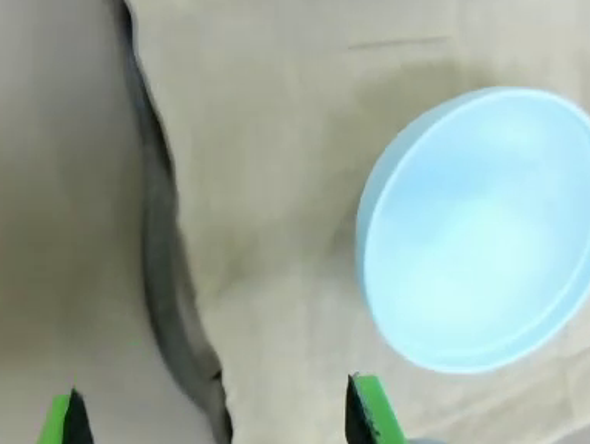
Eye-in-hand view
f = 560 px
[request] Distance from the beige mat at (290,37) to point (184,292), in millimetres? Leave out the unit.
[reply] 108
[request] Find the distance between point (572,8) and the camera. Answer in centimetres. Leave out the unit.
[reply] 22.6
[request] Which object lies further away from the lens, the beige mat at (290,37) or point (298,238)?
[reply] point (298,238)
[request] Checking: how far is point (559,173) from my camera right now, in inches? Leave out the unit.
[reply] 8.0
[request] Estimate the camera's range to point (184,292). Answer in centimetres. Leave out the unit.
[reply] 22.2
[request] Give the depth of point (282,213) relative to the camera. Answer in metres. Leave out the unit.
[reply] 0.223
